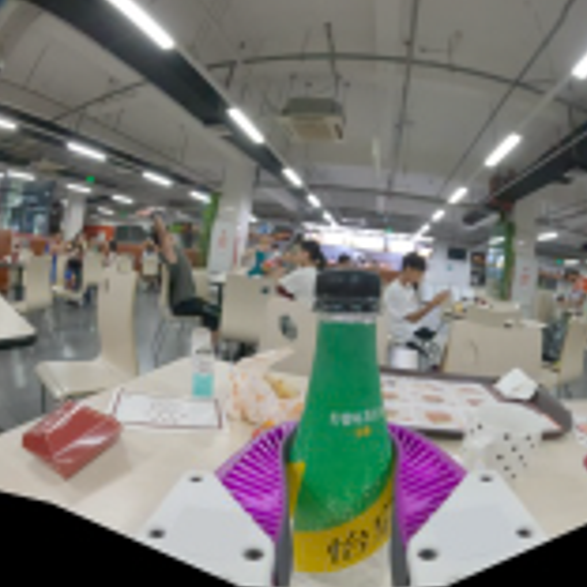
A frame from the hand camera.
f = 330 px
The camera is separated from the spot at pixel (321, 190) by 761.2 centimetres.
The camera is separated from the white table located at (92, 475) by 23.3 centimetres.
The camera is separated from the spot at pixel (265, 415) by 40.6 centimetres.
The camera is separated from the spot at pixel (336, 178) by 716.7 centimetres.
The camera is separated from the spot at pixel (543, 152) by 395.7 centimetres.
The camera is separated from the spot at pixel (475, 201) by 689.1 centimetres.
